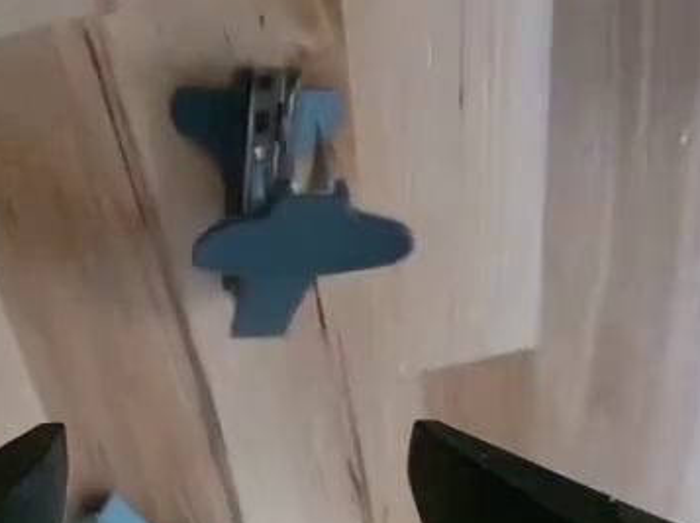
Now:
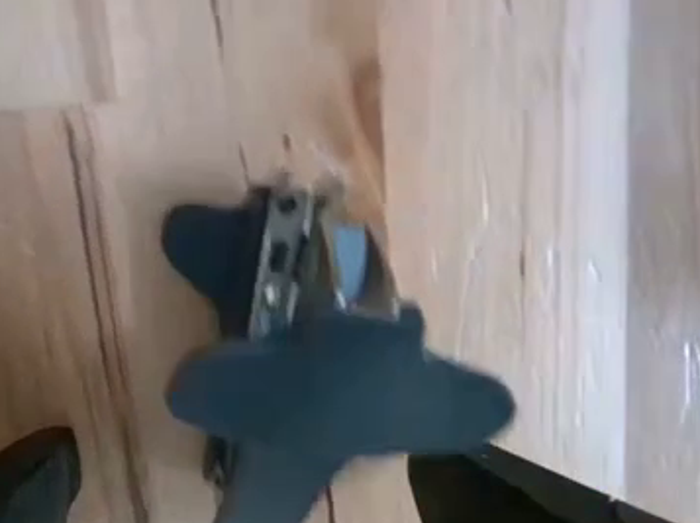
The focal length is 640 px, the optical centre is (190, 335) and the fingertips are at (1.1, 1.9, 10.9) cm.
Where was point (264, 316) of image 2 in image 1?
[255, 169]
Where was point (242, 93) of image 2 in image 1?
out of view
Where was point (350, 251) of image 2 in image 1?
[317, 110]
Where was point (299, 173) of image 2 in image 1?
[273, 49]
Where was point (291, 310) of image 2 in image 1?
[275, 163]
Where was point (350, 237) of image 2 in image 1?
[317, 98]
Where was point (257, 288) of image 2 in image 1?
[248, 150]
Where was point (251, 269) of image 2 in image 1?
[242, 133]
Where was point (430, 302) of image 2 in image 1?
[384, 137]
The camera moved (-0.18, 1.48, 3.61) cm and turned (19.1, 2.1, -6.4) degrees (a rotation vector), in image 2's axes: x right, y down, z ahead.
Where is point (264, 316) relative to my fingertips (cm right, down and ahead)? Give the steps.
Same point in image 1: (255, 169)
Lens distortion: small
Without the rotation = (255, 169) rotated by (-19.1, -2.1, 6.4) degrees = (236, 392)
Shift in y = 392 - 316 = 76 px
Pixels from centre = 392 - 335 = 57 px
Depth = (focal length * move down - pixels from centre * move ahead) / shift = (640 * 1.48 - 57 * 3.61) / 76 = (947.2 - 205.77) / 76 = 741.43 / 76 = 9.8 cm
Right of the camera = (x - centre x) * depth / focal length = (264 - 190) * 9.8 / 640 = 1.1 cm
Down from the camera = (y - centre y) * depth / focal length = (316 - 335) * 9.8 / 640 = -0.3 cm
Offset = (right, down, depth) - fingertips = (1.1, -0.3, 9.8) - (1.1, 1.9, 10.9) = (0.0, -2.2, -1.1) cm
Would closing now pinch that exact spot? no
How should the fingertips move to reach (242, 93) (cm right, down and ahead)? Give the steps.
Same point in image 1: out of view, so can't triangulate
Depth by eye ~ 9.9 cm
Right of the camera = (x - centre x) * depth / focal length = (242 - 190) * 9.9 / 640 = 0.8 cm
Down from the camera = (y - centre y) * depth / focal length = (93 - 335) * 9.9 / 640 = -3.7 cm
Offset = (right, down, depth) - fingertips = (0.8, -3.7, 9.9) - (1.1, 1.9, 10.9) = (-0.3, -5.6, -1.0) cm
Would closing now pinch that exact spot? no
